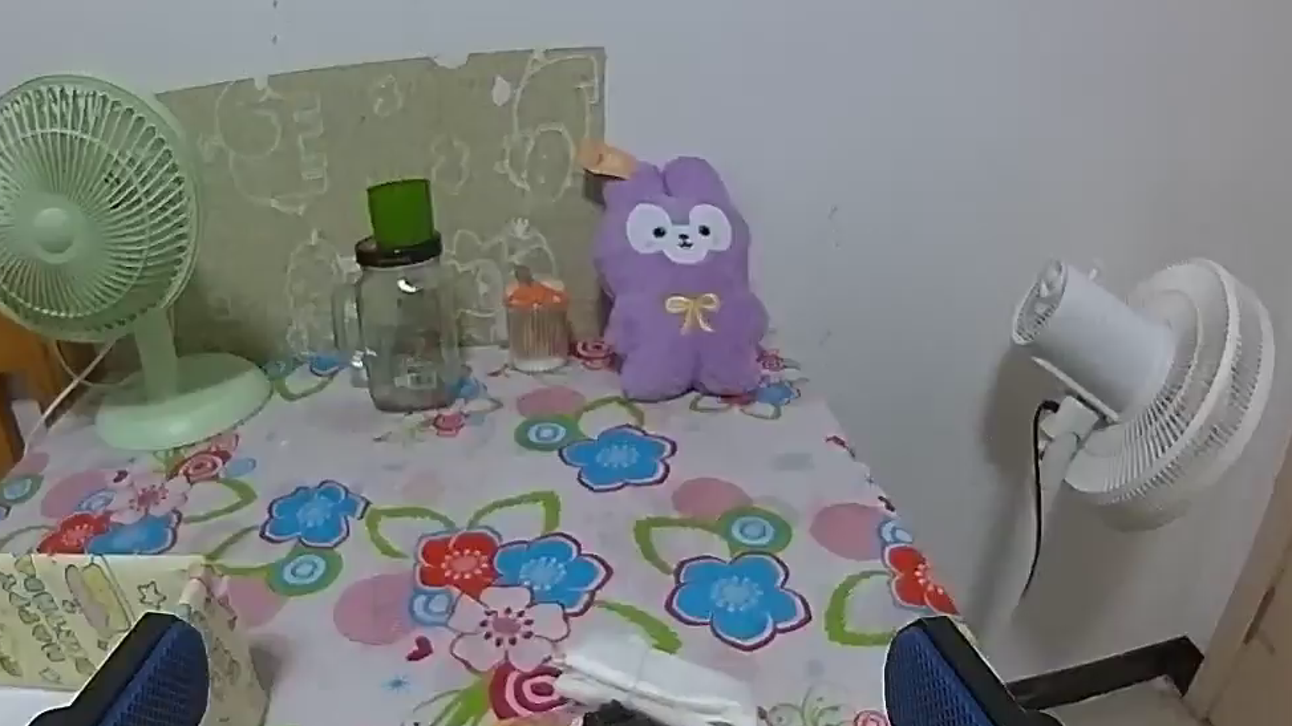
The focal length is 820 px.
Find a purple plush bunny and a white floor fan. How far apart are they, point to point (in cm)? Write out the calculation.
Purple plush bunny: pixel (672, 243), depth ≈ 66.6 cm
White floor fan: pixel (1166, 369), depth ≈ 61.0 cm
Gap across the image ≈ 49.2 cm
Depth gap = 66.6 - 61.0 = 5.6 cm
Straight-line distance = √(gap across the image² + depth gap²) = √(49.2² + 5.6²) = 49.5 cm
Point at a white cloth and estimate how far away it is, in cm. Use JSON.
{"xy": [695, 698], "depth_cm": 31.9}
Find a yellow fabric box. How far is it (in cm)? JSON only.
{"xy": [16, 620], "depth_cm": 34.1}
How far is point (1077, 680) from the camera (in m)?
1.078
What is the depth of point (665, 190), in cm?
70.3
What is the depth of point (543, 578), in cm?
46.7
